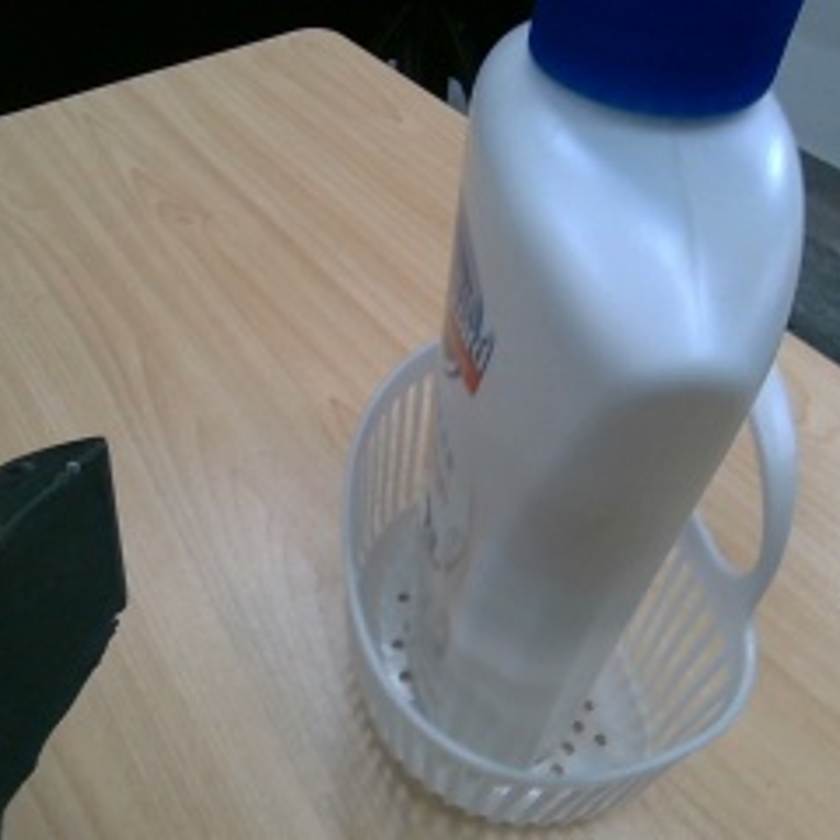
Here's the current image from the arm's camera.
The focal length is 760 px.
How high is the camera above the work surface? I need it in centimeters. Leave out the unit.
26.2

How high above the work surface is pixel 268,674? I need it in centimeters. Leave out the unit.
0.0

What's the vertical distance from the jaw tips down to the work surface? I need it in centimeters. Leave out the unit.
17.1

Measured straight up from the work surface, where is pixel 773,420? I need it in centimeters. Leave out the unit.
13.8

